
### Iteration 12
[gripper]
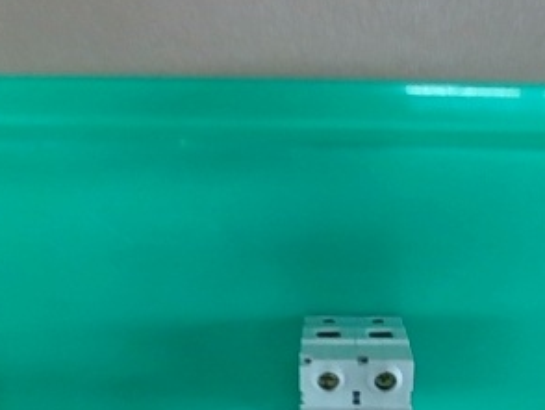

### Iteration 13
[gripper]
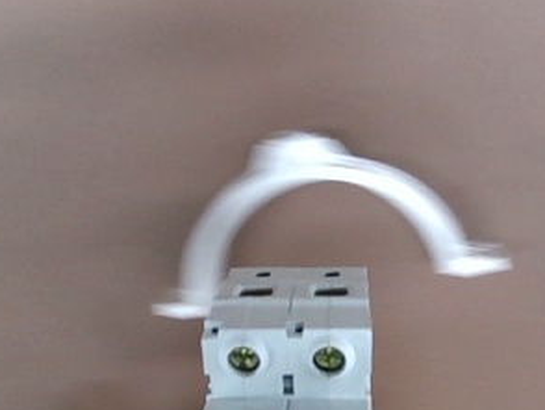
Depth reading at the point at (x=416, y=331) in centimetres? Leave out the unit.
34.0
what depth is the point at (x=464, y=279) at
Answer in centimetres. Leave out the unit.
32.7
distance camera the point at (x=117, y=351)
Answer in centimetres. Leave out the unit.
36.8

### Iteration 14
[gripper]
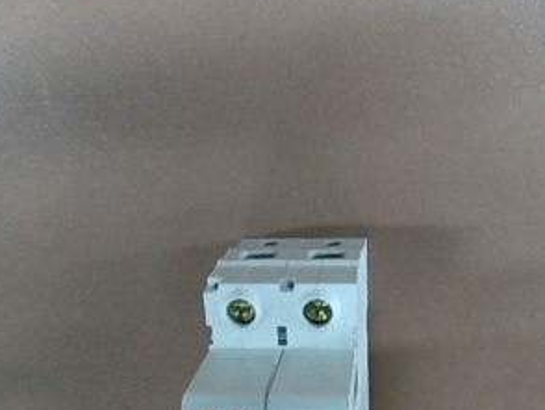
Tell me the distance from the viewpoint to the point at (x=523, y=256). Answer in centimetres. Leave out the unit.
19.2
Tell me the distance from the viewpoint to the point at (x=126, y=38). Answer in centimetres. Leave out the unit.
19.7
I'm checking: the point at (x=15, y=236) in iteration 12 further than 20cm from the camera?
yes
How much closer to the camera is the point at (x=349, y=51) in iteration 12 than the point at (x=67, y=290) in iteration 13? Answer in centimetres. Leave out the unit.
12.0
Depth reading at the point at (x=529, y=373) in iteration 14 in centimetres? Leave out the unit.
20.1
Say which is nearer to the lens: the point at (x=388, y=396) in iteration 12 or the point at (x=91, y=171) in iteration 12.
point at (x=388, y=396) in iteration 12
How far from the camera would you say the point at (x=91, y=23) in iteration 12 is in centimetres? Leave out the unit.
24.5
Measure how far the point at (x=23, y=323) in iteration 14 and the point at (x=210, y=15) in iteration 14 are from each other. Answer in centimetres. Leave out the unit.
11.1
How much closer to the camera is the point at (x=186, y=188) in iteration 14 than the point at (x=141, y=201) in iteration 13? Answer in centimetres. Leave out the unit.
13.3
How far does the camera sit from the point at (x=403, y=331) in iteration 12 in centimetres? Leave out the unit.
24.6
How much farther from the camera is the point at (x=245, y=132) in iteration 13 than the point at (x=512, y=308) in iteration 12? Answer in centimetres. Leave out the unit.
6.3
